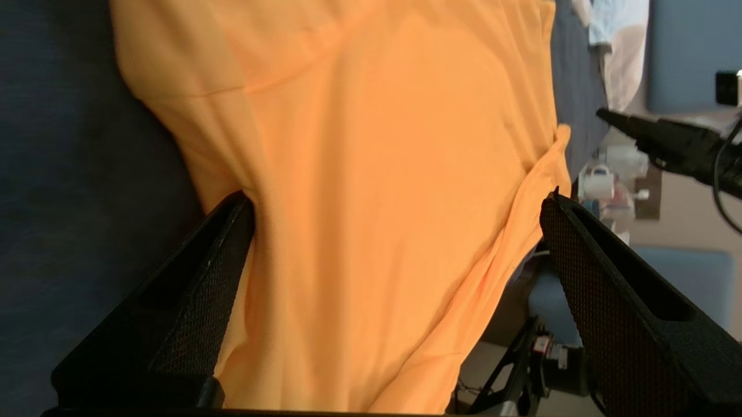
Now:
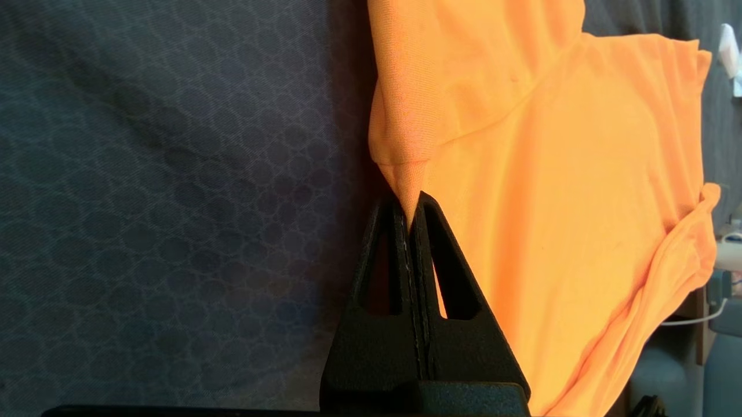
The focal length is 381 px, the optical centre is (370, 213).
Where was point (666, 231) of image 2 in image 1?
[526, 172]
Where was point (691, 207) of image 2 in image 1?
[546, 148]
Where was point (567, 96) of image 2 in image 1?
[391, 46]
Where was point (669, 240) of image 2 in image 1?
[527, 180]
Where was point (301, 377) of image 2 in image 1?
[45, 384]
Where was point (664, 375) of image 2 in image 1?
[554, 293]
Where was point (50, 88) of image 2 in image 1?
out of view
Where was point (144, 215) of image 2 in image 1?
out of view
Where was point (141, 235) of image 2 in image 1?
out of view
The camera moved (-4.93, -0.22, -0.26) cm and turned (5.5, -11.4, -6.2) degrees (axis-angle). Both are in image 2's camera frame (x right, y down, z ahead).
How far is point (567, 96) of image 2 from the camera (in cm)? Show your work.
In image 1: (391, 46)
Lens distortion: small
Without the rotation = (391, 46) rotated by (-5.5, 11.4, 6.2) degrees = (483, 90)
Parallax in x = 483 - 567 = -84 px
Pixels from centre = 483 - 370 = 113 px
Depth = (focal length · move right - pixels from centre · move ahead) / parallax = (381 · (-4.93) - 113 · (-0.26)) / (-84) = (-1878.33 - (-29.38)) / (-84) = -1848.95 / (-84) = 22.0 cm
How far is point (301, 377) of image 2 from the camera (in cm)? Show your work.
In image 1: (45, 384)
Lens distortion: small
Without the rotation = (45, 384) rotated by (-5.5, 11.4, 6.2) degrees = (133, 373)
Parallax in x = 133 - 301 = -168 px
Pixels from centre = 133 - 370 = -237 px
Depth = (focal length · move right - pixels from centre · move ahead) / parallax = (381 · (-4.93) - (-237) · (-0.26)) / (-168) = (-1878.33 - 61.62) / (-168) = -1939.95 / (-168) = 11.5 cm
